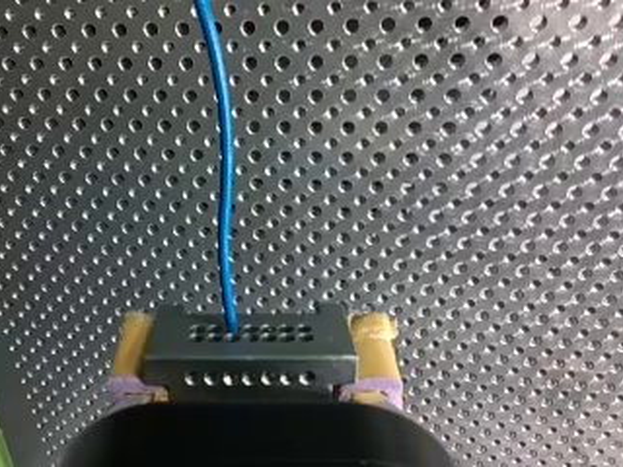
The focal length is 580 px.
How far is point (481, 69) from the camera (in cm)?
33.7
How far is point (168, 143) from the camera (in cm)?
39.5
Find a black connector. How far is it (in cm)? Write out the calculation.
Position in the image: (254, 366)
Edge pixels: (145, 353), (353, 353)
Size in the image = 353 − 145 = 208 px
True size ≈ 4.0 cm
Depth = focal length × true size / size in the image = 580 × 4.0 / 208 = 11.2 cm
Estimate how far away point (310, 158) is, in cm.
38.5
